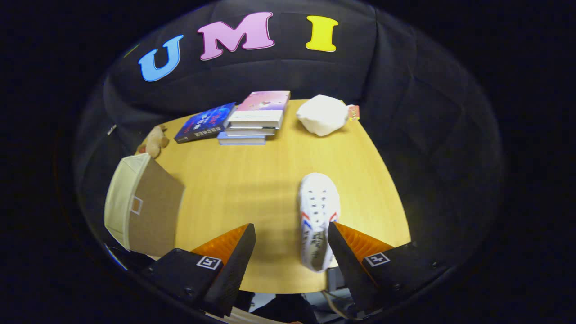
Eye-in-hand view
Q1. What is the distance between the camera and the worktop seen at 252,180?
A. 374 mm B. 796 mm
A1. A. 374 mm

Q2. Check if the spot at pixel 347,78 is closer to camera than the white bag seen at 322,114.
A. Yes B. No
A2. B. No

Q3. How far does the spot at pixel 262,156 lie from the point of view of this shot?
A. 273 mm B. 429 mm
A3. B. 429 mm

